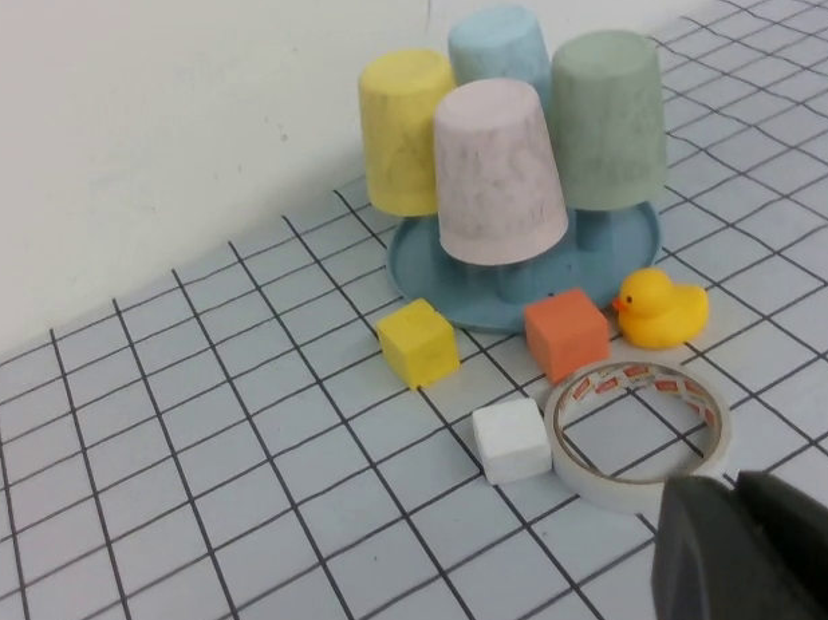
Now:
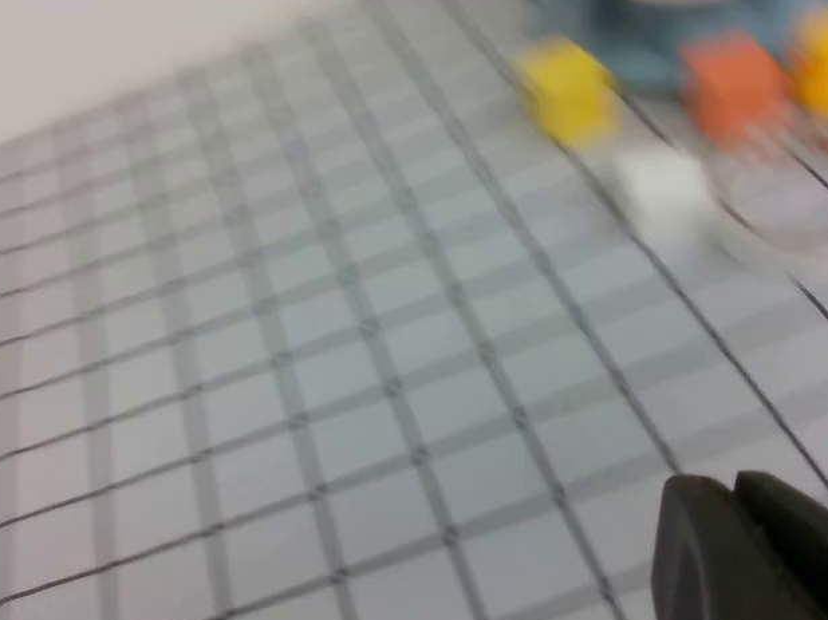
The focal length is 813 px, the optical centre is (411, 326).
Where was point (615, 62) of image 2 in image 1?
[460, 312]
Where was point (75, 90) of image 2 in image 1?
out of view
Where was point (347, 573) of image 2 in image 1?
out of view
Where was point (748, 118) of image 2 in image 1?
[582, 367]
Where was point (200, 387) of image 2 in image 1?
out of view
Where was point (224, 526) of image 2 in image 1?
out of view
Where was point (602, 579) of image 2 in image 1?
out of view
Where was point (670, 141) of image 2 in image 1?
[517, 390]
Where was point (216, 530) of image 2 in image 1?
out of view
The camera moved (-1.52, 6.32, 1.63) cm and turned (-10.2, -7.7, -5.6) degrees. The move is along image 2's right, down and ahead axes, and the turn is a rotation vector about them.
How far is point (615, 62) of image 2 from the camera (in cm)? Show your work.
In image 1: (460, 312)
Lens distortion: small
Corrected for the turn = (460, 312) rotated by (10.2, 7.7, 5.6) degrees = (582, 174)
Disparity in y = 174 - 62 = 112 px
Pixels from centre = 174 - 326 = -152 px
Depth = (focal length * move down - pixels from centre * move ahead) / disparity = (813 * 6.32 - (-152) * 1.63) / 112 = (5138.16 - (-247.76)) / 112 = 5385.92 / 112 = 48.1 cm
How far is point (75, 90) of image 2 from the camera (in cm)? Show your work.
In image 1: out of view, so can't triangulate
Estimated depth ~ 59.7 cm
